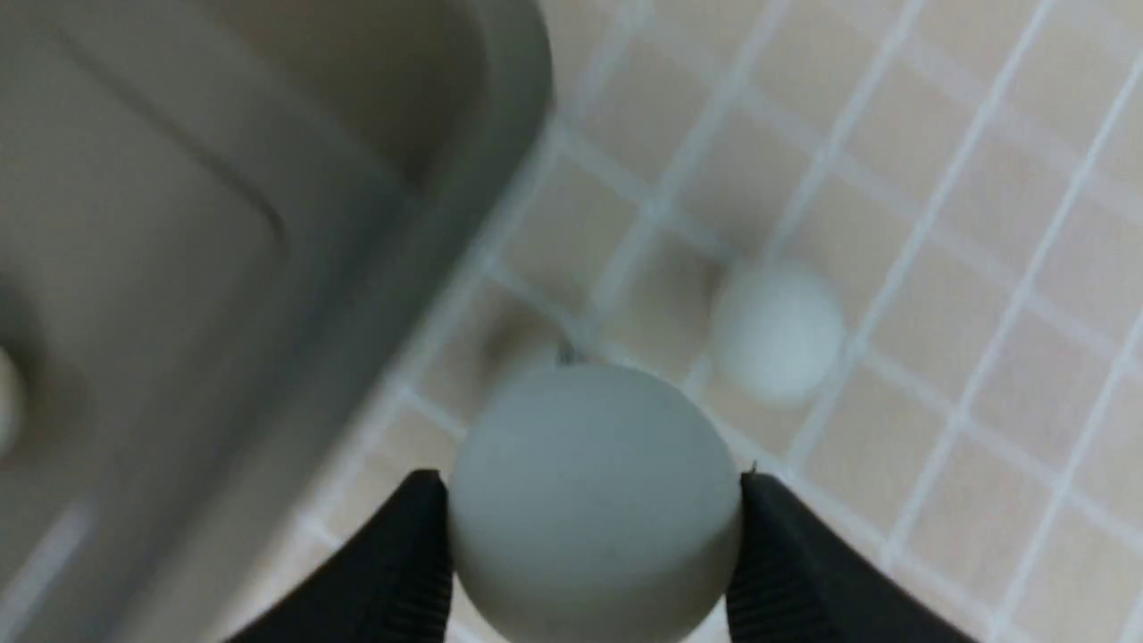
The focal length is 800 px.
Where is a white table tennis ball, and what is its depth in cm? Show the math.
Location: (775, 320)
Edges: (718, 294), (834, 362)
Span in the image = √((834 − 718)² + (362 − 294)²) = 134 px
Physical span ≈ 4.4 cm
Depth = focal length × physical span ÷ span in the image = 800 × 4.4 ÷ 134 = 26.3 cm
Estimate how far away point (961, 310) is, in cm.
28.6
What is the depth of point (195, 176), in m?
0.253
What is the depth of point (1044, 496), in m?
0.276
